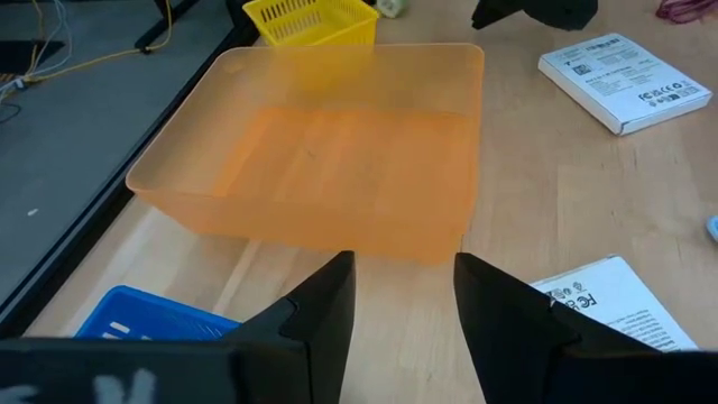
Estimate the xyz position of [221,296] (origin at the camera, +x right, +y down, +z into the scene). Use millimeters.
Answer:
(-106, 68, 272)

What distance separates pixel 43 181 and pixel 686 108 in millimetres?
2371

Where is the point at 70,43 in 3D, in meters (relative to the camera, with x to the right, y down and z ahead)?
(-2.187, -1.214, 2.687)

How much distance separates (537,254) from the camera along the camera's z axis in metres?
0.255

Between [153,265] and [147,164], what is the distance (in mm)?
83

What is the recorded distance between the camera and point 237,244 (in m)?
0.300

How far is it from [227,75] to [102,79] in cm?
256.6

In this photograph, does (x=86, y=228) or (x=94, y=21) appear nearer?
(x=86, y=228)

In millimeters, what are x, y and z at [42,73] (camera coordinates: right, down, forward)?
(-2204, -908, 2472)

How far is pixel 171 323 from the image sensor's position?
22.8cm

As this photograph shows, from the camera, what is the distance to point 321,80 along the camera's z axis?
0.364m

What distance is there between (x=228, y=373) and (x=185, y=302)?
0.894 ft

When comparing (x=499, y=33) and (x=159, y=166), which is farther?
(x=499, y=33)

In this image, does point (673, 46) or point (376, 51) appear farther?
point (673, 46)

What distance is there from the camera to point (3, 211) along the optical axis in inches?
66.51

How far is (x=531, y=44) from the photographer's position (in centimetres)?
40.7

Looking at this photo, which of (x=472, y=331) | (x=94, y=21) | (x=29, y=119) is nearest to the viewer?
(x=472, y=331)

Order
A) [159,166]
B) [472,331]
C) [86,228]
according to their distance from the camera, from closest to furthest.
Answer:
[472,331]
[159,166]
[86,228]

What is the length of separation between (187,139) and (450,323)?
0.265 m

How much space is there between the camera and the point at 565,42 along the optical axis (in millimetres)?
400

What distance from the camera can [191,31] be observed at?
2.497 m

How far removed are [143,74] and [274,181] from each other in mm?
2448

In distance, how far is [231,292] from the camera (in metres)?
0.273
